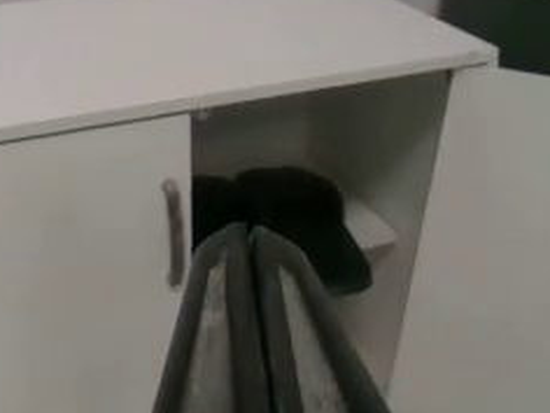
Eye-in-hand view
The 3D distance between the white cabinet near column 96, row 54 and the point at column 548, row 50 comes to 399 millimetres.
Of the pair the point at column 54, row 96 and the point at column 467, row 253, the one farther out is the point at column 467, row 253.
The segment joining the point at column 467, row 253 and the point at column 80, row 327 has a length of 303 millimetres.
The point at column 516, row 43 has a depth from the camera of 730 millimetres.
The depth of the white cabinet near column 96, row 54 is 499 millimetres.
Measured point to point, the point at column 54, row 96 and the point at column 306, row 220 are 284 millimetres apart.
